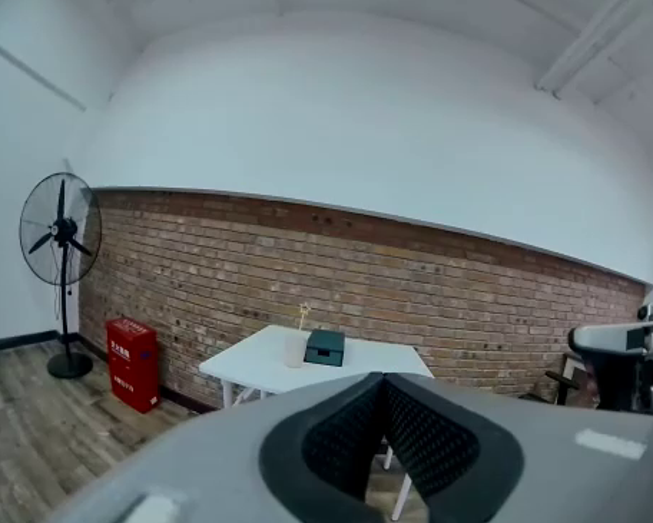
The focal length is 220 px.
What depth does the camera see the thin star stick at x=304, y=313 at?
Around 118.7 cm.
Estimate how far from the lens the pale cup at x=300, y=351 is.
It's 73.4 cm away.
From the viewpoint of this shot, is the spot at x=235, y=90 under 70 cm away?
Nope
